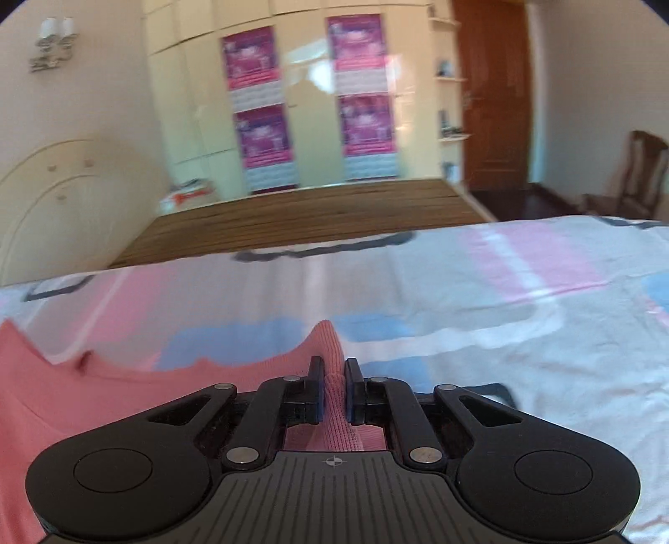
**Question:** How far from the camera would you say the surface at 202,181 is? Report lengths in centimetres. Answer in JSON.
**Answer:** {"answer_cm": 214}

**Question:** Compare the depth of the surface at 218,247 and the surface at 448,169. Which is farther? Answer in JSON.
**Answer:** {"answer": "surface at 448,169"}

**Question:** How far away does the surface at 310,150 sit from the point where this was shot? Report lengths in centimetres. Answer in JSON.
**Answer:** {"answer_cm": 209}

